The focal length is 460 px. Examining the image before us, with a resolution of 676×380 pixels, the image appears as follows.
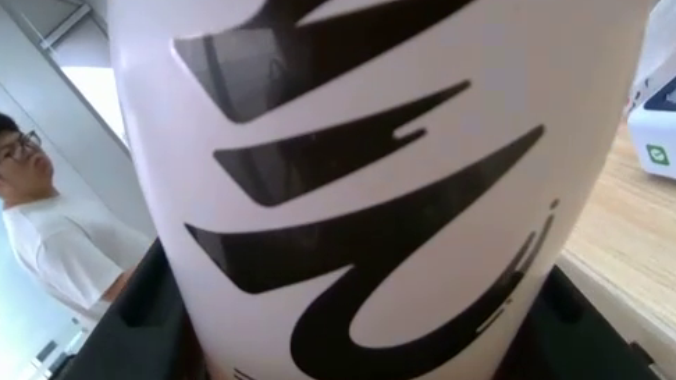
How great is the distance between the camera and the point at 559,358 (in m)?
0.077

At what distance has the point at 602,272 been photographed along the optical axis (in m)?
0.355

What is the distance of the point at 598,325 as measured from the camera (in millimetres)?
84

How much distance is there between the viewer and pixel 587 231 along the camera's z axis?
1.326ft

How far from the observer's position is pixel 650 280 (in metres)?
0.321

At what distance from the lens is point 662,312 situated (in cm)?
29.5

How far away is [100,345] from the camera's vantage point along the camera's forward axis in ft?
0.237

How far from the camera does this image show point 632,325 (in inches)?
12.04
